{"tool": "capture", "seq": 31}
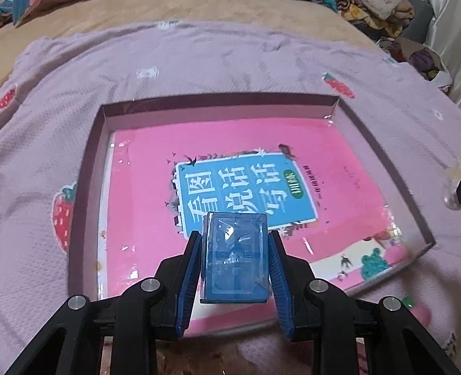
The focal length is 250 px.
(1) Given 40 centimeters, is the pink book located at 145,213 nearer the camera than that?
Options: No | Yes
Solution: Yes
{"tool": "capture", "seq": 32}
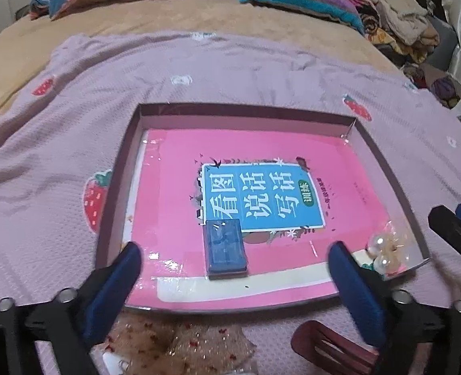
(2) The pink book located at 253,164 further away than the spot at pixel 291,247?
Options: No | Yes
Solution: Yes
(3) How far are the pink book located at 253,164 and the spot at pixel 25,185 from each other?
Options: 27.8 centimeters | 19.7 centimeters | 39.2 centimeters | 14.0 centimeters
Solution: 27.8 centimeters
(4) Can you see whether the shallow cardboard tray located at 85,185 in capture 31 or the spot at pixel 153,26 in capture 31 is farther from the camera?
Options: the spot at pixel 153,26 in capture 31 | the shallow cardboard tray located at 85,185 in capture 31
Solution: the spot at pixel 153,26 in capture 31
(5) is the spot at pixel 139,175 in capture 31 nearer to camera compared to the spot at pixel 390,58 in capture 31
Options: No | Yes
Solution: Yes
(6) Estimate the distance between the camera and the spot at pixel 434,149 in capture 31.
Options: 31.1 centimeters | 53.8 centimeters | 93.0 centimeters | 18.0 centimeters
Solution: 31.1 centimeters
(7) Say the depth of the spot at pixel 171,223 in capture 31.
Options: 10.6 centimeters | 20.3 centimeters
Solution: 20.3 centimeters
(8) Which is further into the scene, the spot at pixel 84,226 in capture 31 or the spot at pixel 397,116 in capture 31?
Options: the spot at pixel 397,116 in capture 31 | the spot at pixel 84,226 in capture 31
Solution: the spot at pixel 397,116 in capture 31
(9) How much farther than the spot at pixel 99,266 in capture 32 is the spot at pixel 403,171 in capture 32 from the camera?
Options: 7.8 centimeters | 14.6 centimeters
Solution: 14.6 centimeters
